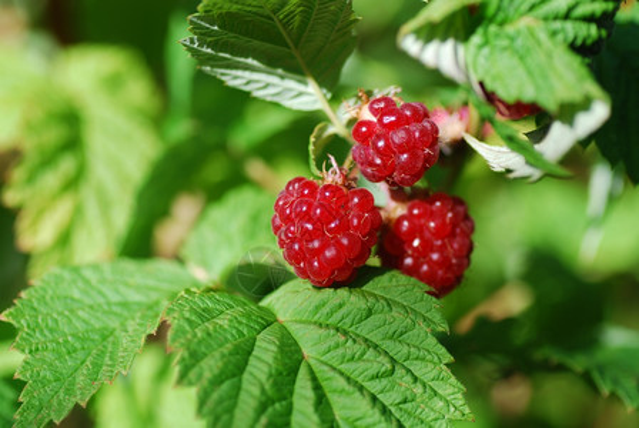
Query: Do you know how wide the cluster of red raspberry at [360, 224] is?
Result: About 3.2 cm across.
Query: how wide the ripe red raspberry at [325, 228] is?
Result: I'd say 1.8 cm.
Query: Range to the cluster of red raspberry at [360, 224]?
Result: I'd say 16.8 cm.
